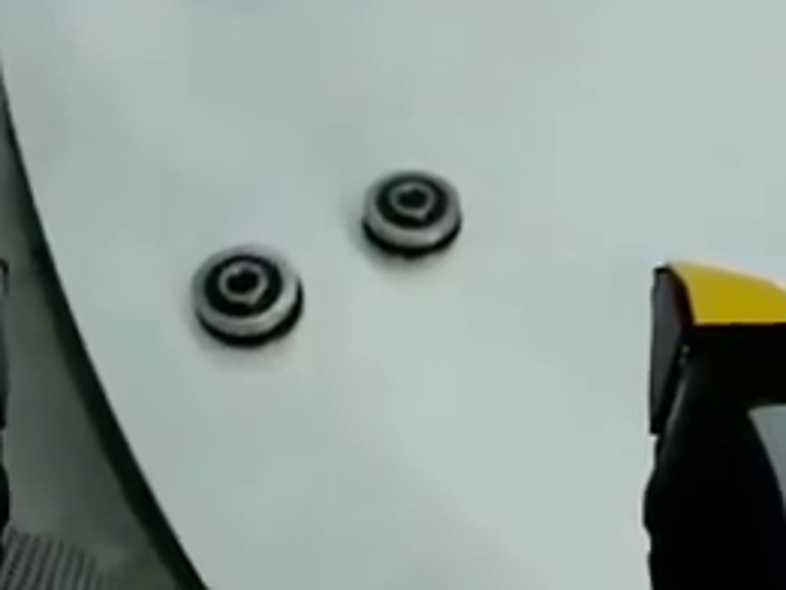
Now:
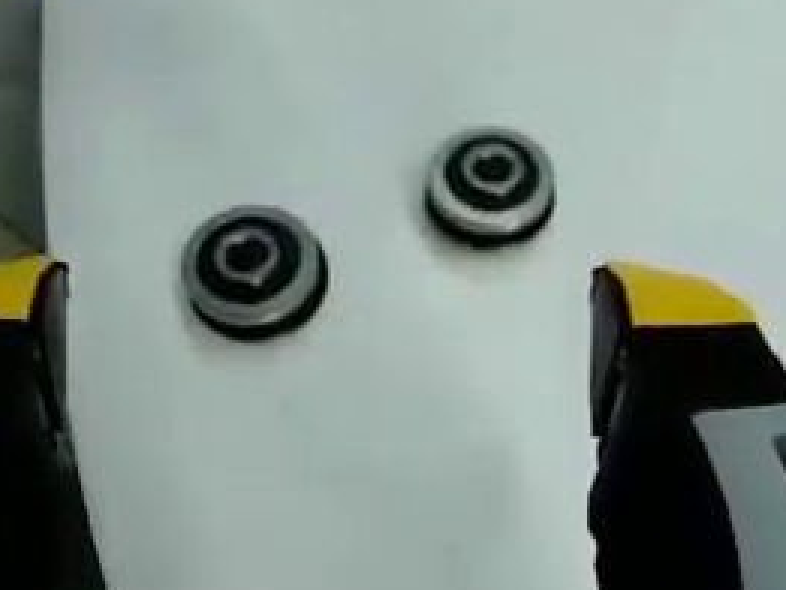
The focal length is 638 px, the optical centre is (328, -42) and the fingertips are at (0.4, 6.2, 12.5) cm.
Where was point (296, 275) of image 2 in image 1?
[281, 294]
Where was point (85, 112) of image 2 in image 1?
[59, 176]
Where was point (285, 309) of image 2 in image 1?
[275, 320]
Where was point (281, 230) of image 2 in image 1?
[264, 261]
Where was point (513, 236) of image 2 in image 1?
[434, 247]
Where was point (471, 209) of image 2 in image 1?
[401, 229]
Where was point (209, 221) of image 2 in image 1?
[209, 259]
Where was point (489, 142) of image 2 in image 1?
[408, 181]
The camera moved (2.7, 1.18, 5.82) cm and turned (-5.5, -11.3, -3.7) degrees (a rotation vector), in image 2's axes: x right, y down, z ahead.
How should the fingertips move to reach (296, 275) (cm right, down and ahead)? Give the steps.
Same point in image 1: (281, 294)
Lens distortion: too large to triangulate
Depth ≈ 16.7 cm
Right of the camera ≈ -0.9 cm
Down from the camera ≈ 9.1 cm
Offset = (right, down, depth) - fingertips = (-0.9, 9.1, 16.7) - (0.4, 6.2, 12.5) = (-1.3, 2.9, 4.2) cm
Between the fingers? no
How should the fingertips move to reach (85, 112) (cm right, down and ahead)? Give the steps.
Same point in image 1: (59, 176)
Lens distortion: too large to triangulate
Depth ≈ 25.3 cm
Right of the camera ≈ -10.4 cm
Down from the camera ≈ 6.6 cm
Offset = (right, down, depth) - fingertips = (-10.4, 6.6, 25.3) - (0.4, 6.2, 12.5) = (-10.8, 0.4, 12.8) cm
Between the fingers? no
